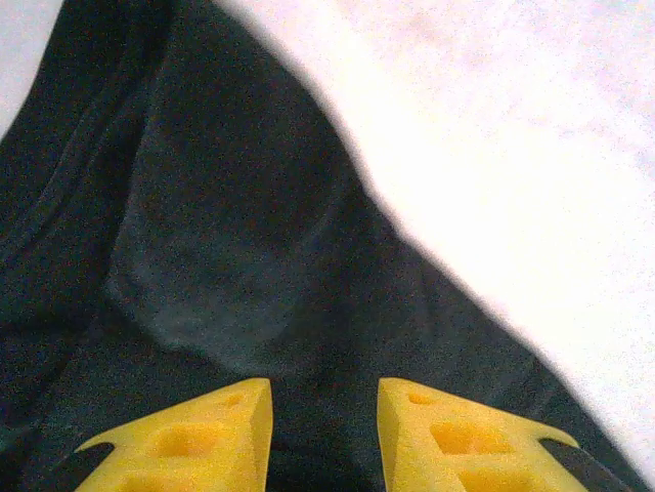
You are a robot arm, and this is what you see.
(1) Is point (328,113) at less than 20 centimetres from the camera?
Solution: yes
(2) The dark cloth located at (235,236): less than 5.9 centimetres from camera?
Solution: no
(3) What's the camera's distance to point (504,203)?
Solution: 16.7 centimetres
